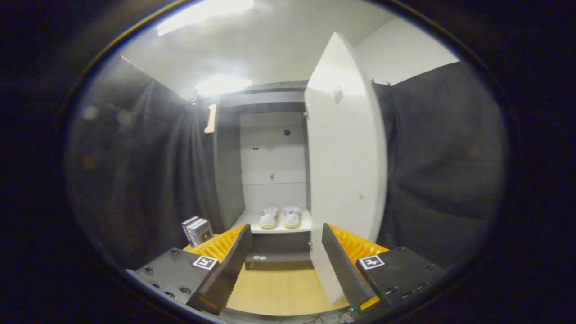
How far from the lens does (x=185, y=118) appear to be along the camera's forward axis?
0.943m

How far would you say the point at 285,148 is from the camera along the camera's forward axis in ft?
2.529

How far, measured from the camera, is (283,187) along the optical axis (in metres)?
0.768

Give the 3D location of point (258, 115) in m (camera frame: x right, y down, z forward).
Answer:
(-0.188, -0.336, 0.763)

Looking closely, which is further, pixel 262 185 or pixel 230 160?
pixel 262 185

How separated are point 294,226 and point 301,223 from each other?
4.7 cm

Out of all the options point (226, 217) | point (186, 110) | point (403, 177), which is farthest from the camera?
point (186, 110)

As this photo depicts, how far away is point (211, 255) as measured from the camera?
0.076 metres

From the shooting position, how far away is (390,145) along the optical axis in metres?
0.773

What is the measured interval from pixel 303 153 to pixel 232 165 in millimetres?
370

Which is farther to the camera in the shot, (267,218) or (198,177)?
(198,177)

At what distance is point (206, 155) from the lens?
3.426 feet

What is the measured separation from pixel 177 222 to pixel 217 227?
375 millimetres

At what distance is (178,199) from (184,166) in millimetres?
300

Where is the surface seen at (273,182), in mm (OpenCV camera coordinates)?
(-96, 85, 765)

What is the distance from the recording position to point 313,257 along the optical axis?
515 millimetres

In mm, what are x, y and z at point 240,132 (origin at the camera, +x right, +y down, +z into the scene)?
(-281, -220, 756)

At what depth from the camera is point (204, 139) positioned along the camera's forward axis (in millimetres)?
1045

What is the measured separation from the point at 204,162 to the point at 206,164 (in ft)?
0.085

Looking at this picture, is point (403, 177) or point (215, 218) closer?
point (403, 177)

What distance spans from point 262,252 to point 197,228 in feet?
1.201

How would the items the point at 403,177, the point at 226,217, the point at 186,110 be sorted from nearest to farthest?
the point at 226,217
the point at 403,177
the point at 186,110

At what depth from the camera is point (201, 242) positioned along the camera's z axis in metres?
0.577
